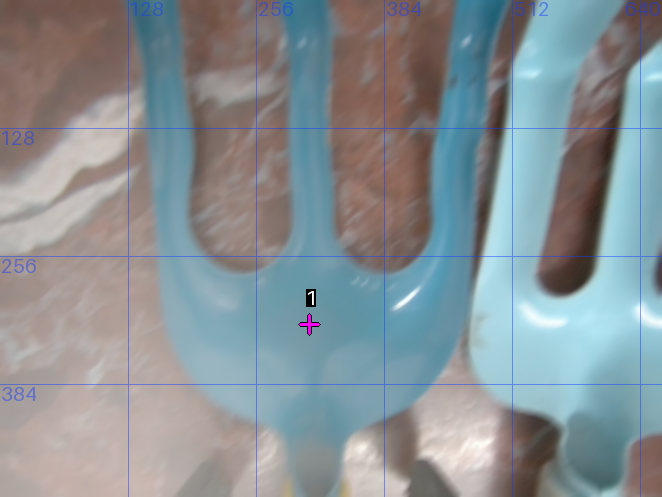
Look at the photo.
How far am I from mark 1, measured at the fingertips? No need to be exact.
0.05 meters.

